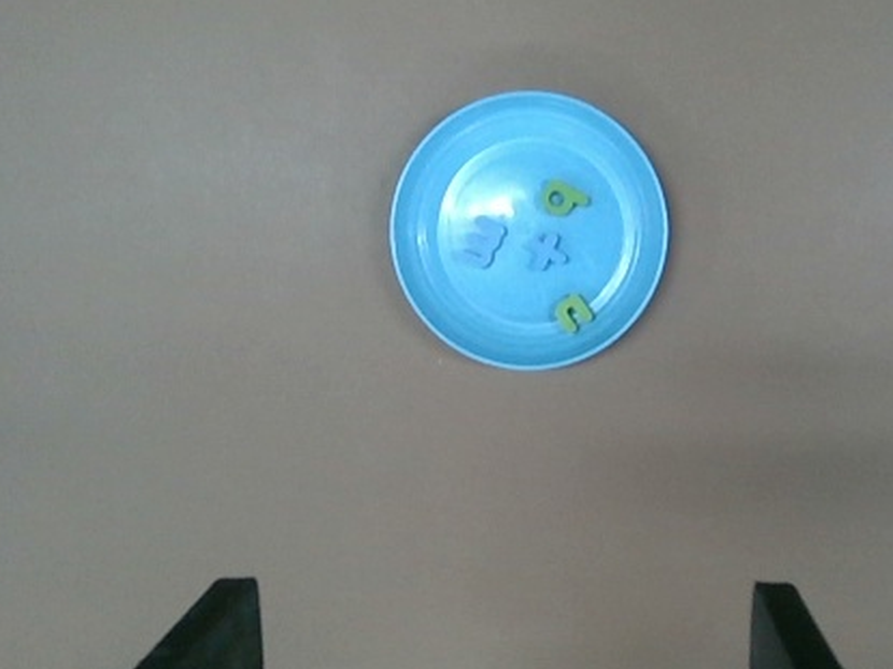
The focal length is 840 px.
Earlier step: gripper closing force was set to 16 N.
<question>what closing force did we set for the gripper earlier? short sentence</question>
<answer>The gripper closing force was set to 16 N.</answer>
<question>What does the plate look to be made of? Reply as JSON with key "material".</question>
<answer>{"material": "plastic"}</answer>
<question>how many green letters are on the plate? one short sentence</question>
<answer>There are two green letters on the plate.</answer>
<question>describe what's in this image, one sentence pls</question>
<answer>A round plate holding a few small letter-shaped pieces sits on a plain brownish-grey surface, with two dark gripper tips at the bottom edge.</answer>
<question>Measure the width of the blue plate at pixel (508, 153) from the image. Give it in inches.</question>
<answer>7.9 inches</answer>
